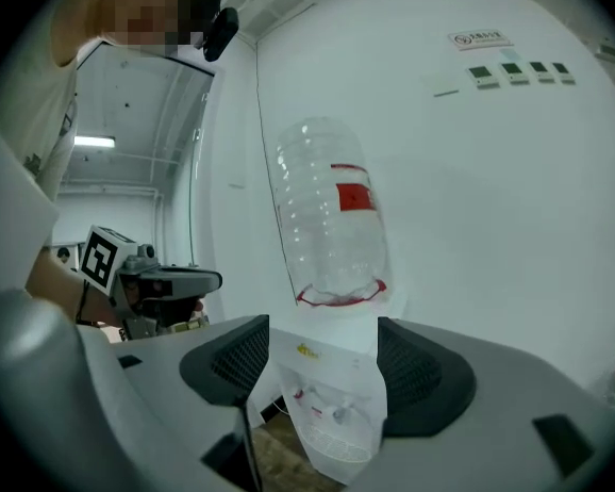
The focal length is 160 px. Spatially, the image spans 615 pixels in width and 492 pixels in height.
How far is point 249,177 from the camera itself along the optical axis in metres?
0.843

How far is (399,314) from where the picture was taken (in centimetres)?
31.4

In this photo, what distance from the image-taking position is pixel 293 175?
1.133 feet

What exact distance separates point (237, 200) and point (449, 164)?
0.917m

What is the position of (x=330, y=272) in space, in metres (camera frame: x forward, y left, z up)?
(0.353, -0.050, -0.058)

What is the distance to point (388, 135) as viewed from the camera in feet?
1.312

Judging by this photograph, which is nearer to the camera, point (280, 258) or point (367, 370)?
point (367, 370)

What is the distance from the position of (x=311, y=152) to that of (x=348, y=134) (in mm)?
109

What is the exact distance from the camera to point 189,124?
0.791 meters

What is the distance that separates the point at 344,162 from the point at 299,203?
0.421 ft

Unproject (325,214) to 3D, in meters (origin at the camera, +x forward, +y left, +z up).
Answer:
(0.310, -0.034, 0.062)

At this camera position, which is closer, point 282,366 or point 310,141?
point 310,141

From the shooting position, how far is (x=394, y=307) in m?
0.346

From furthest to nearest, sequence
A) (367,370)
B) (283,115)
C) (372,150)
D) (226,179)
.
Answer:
(226,179) → (283,115) → (372,150) → (367,370)

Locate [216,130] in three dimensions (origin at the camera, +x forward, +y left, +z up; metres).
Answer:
(0.741, 0.533, 0.650)

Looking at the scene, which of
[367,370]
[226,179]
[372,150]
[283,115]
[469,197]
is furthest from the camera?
[226,179]

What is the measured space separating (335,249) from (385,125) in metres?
0.440

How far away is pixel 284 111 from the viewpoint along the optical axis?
26.14 inches

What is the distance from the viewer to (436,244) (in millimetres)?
353

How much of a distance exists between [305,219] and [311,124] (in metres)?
0.221

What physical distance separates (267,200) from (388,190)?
545 mm

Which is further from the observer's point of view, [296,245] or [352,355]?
[296,245]

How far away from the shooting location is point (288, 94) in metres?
0.645
